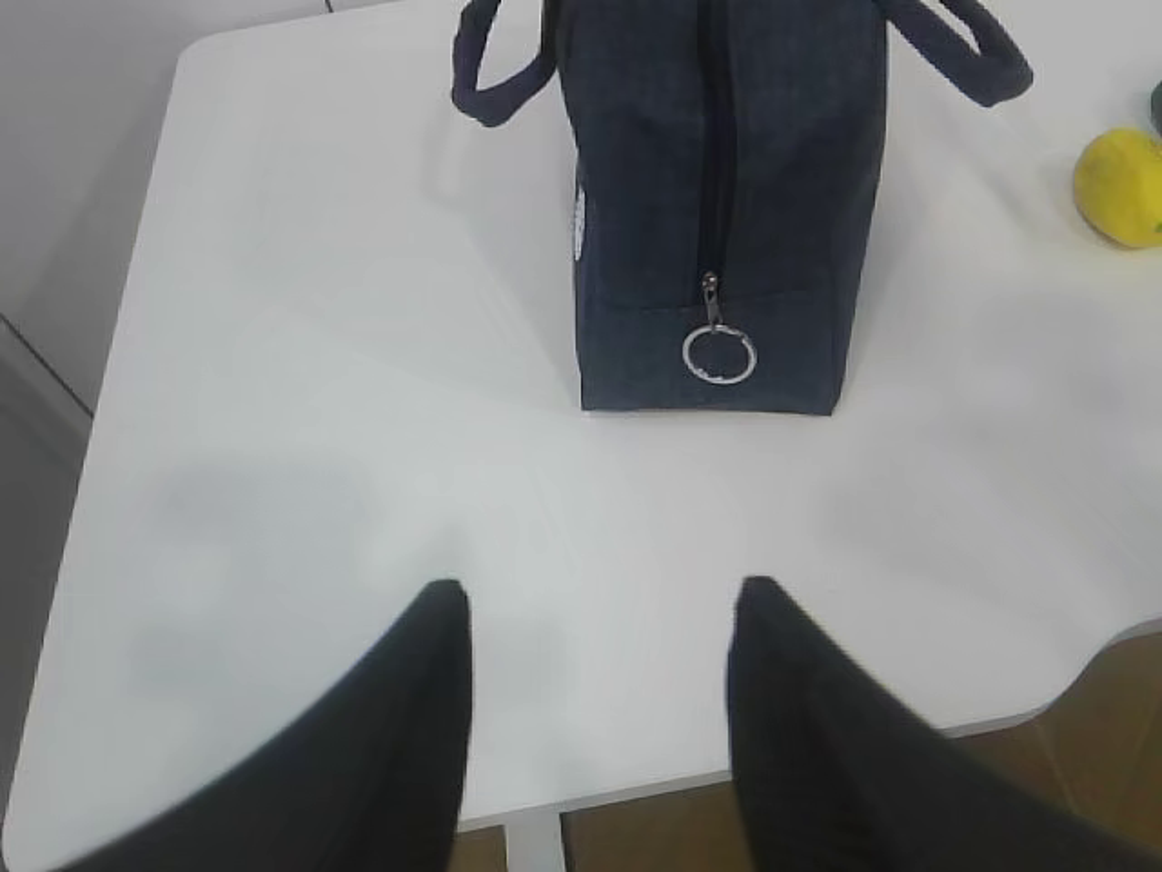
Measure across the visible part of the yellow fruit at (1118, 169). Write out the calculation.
Actual span ~ 5.2 cm
Edges: (1118, 129), (1118, 242)
Apparent span = 242 - 129 = 113 px
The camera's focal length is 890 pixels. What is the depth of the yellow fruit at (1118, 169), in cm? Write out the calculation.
Depth = focal length * actual span / apparent span = 890 * 5.2 / 113 = 41.0 cm
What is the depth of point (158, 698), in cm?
36.7
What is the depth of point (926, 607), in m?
0.348
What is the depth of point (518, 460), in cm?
41.1
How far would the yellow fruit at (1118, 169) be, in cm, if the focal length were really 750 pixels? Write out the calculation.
Depth = focal length * actual span / apparent span = 750 * 5.2 / 113 = 34.5 cm
